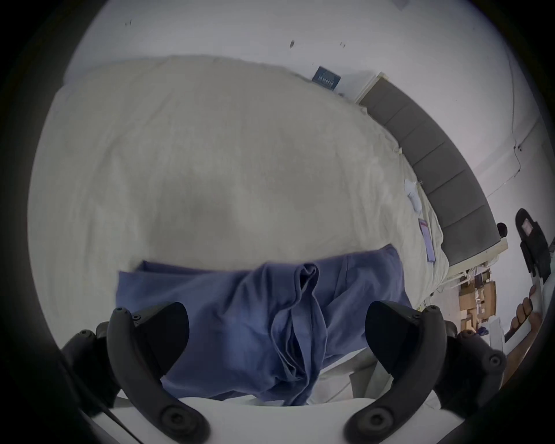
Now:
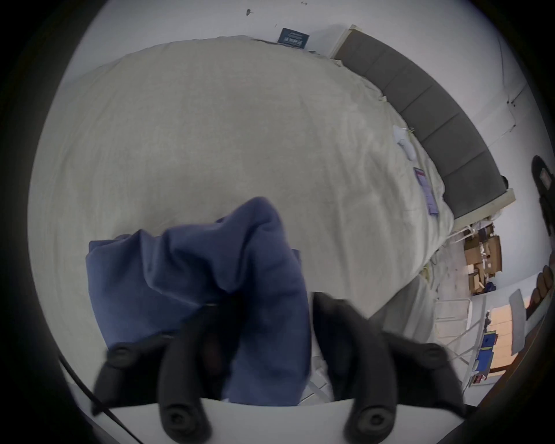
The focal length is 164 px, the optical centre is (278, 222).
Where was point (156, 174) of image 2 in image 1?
[219, 196]
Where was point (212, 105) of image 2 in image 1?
[267, 143]
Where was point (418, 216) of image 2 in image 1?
[418, 263]
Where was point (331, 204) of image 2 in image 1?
[354, 248]
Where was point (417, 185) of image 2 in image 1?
[419, 235]
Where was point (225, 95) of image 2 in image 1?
[277, 135]
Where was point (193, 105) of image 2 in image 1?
[250, 137]
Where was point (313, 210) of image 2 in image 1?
[340, 252]
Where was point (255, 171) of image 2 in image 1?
[302, 213]
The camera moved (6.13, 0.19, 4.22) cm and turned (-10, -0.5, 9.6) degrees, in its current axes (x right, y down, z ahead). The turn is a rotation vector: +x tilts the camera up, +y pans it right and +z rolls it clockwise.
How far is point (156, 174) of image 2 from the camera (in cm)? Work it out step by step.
In image 1: (219, 196)
Lens distortion: too large to triangulate
Depth: about 15.5 cm
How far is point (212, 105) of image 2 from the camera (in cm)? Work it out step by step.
In image 1: (267, 143)
Lens distortion: too large to triangulate
Depth: about 20.9 cm
